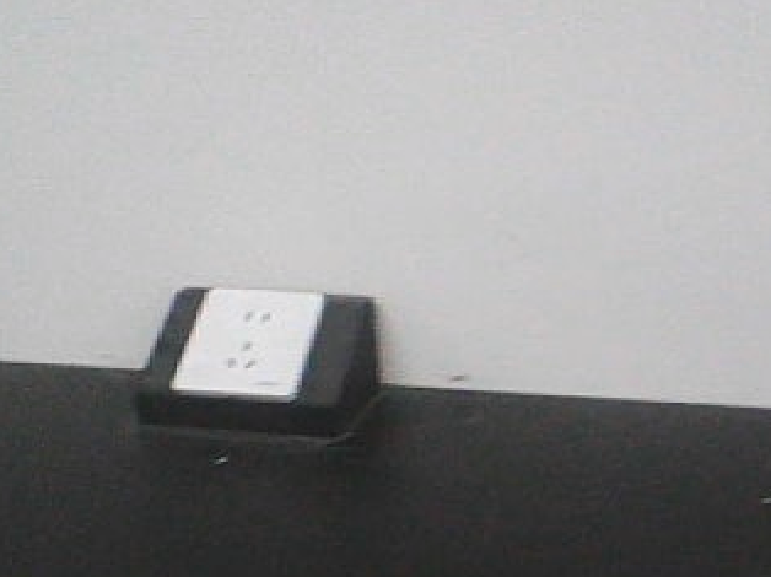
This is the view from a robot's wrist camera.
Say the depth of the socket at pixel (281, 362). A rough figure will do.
31 inches, roughly.
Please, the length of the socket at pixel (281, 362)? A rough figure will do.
Maybe 6 inches.
